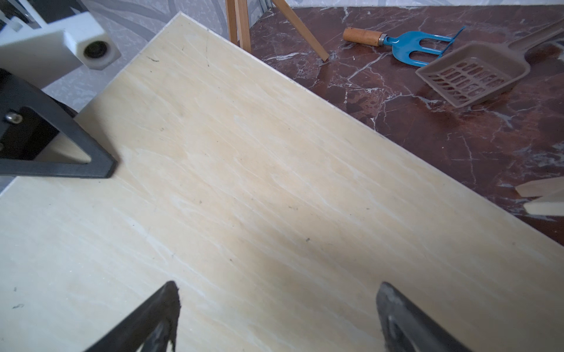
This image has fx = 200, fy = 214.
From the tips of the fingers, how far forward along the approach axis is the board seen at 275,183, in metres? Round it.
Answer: Close to 0.08 metres.
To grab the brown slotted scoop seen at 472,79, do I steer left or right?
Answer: Right, no doubt.
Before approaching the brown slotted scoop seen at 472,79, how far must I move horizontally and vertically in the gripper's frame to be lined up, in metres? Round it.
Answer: The gripper should go 0.29 metres to the right and 0.08 metres up.
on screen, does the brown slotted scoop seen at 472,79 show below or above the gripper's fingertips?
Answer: The brown slotted scoop seen at 472,79 appears above the gripper's fingertips in the photo.
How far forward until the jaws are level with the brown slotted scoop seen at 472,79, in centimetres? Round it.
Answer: 26 centimetres in the pointing direction.
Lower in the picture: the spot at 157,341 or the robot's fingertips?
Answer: The spot at 157,341 is lower in the picture.
